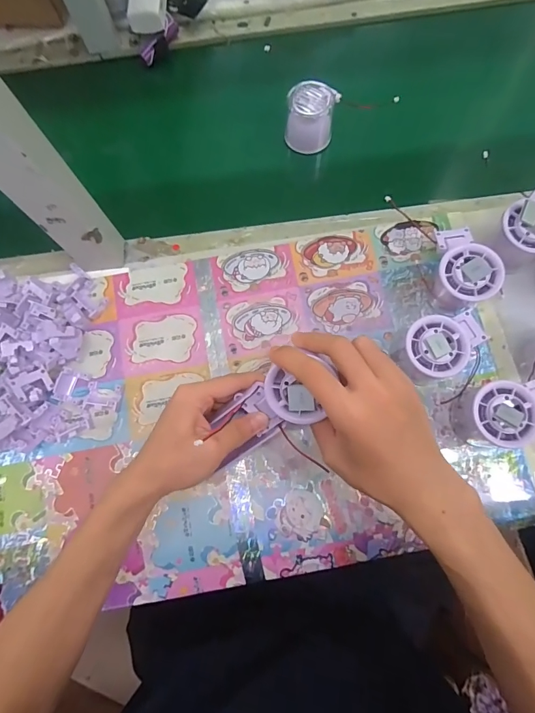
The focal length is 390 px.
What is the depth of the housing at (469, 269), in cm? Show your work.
Endpoints: (464, 228), (464, 307)
Real size ≈ 8.1 cm
Size in pixels = 307 - 228 = 79 px
Depth = focal length * real size / size in pixels = 390 * 8.1 / 79 = 40.0 cm
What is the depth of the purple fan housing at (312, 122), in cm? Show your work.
Endpoints: (312, 80), (312, 154)
Real size ≈ 9.2 cm
Size in pixels = 154 - 80 = 74 px
Depth = focal length * real size / size in pixels = 390 * 9.2 / 74 = 48.5 cm
